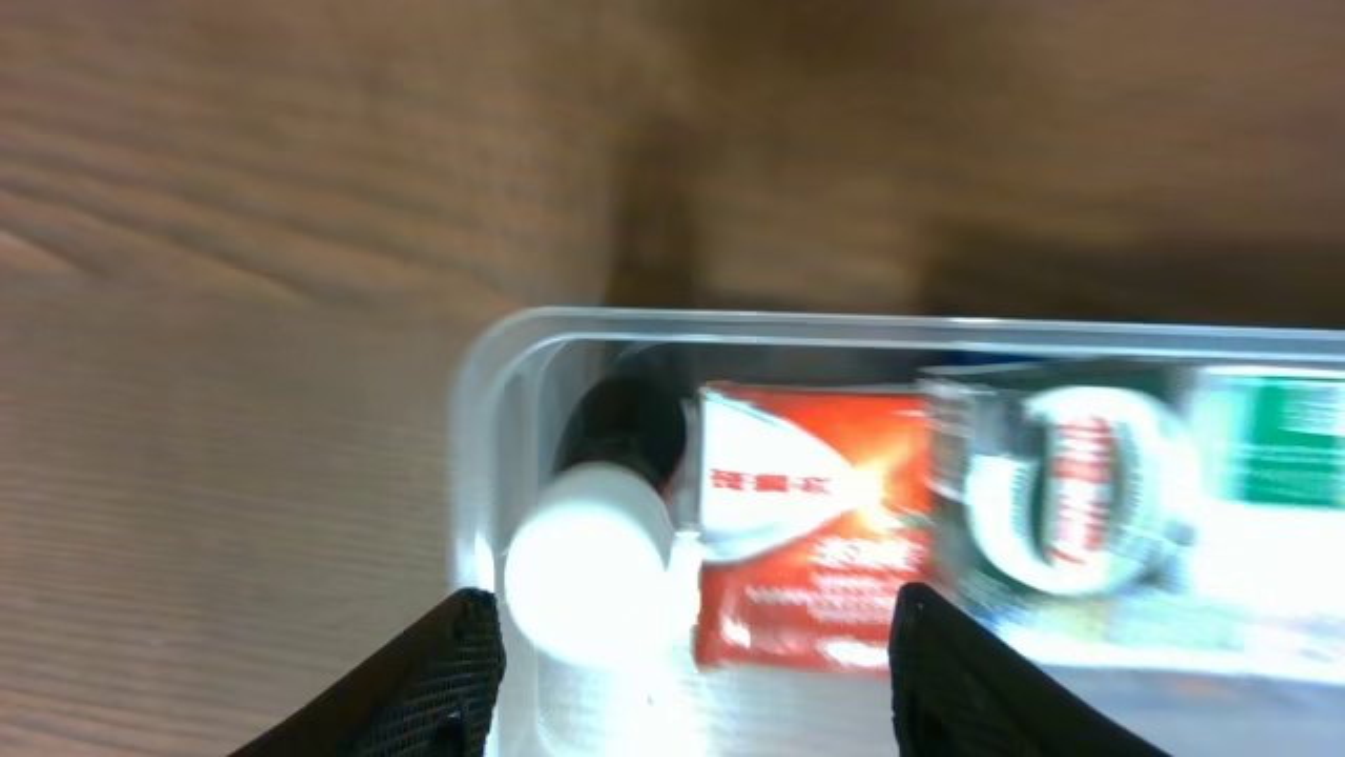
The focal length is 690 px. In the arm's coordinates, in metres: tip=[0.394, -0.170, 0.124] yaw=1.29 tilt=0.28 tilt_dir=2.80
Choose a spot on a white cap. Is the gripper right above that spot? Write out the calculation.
White cap: pixel (585, 560)
Going straight down, the gripper lands at: (670, 551)
Error right in the image: about -0.015 m
Error up in the image: about -0.001 m
Image right, in the arm's axes = (cos(yaw), sin(yaw)) = (cos(1.29), sin(1.29)) = (0.277, 0.961)
Image up, in the arm's axes = (-sin(yaw), cos(yaw)) = (-0.961, 0.277)
Move = error right * image right + error up * image up = -0.015 * (0.277, 0.961) + (-0.001) * (-0.961, 0.277) = (-0.003, -0.015) m
Target = tip + move = (0.394, -0.170) + (-0.003, -0.015) = (0.391, -0.185) m
Length of the move = sqrt((-0.003)^2 + (-0.015)^2) = 0.015 m
Lined up (within 0.02 m)? 0.015 < 0.02, so yes
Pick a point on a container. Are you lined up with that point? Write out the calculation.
Container: pixel (669, 711)
Going straight down, the gripper lands at: (670, 551)
Error right in the image: about 0.002 m
Error up in the image: about -0.117 m
Image right, in the arm's axes = (cos(yaw), sin(yaw)) = (cos(1.29), sin(1.29)) = (0.277, 0.961)
Image up, in the arm's axes = (-sin(yaw), cos(yaw)) = (-0.961, 0.277)
Move = error right * image right + error up * image up = 0.002 * (0.277, 0.961) + (-0.117) * (-0.961, 0.277) = (0.113, -0.030) m
Target = tip + move = (0.394, -0.170) + (0.113, -0.030) = (0.507, -0.200) m
Length of the move = sqrt(0.113^2 + (-0.030)^2) = 0.117 m
Lined up (within 0.02 m)? 0.117 >= 0.02, so no
